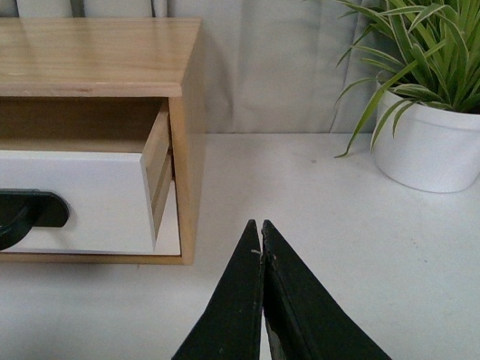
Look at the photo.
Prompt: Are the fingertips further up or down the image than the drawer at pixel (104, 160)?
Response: down

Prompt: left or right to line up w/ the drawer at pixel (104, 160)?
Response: left

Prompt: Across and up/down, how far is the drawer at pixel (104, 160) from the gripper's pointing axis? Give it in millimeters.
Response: 77 millimeters left, 44 millimeters down

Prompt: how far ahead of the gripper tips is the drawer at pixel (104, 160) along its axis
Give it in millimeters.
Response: 105 millimeters

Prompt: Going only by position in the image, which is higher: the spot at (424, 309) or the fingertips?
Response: the fingertips

